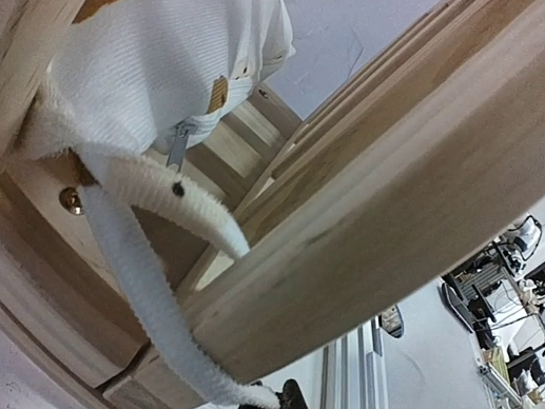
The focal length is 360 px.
<question>Check whether the spot at pixel (308,103) lies at a greater depth than the spot at pixel (117,178).</question>
<answer>Yes.</answer>
<question>Quick one: the spot at pixel (83,277) nearer the lens than the spot at pixel (341,386)?</question>
<answer>Yes.</answer>
<question>Estimate the real-world distance between the spot at pixel (421,402) and the spot at pixel (422,394).</question>
<answer>0.6 inches.</answer>
<question>Looking at this photo, what's the depth of the spot at pixel (422,394)?</question>
<answer>15.9 inches.</answer>
<question>i need the depth for the spot at pixel (212,391)</question>
<answer>2.7 inches.</answer>
<question>Estimate how far from the lens the spot at pixel (421,402) is.</question>
<answer>15.3 inches.</answer>
<question>Measure the spot at pixel (308,103) to the spot at pixel (83,277), straight line.</question>
<answer>23.4 inches.</answer>
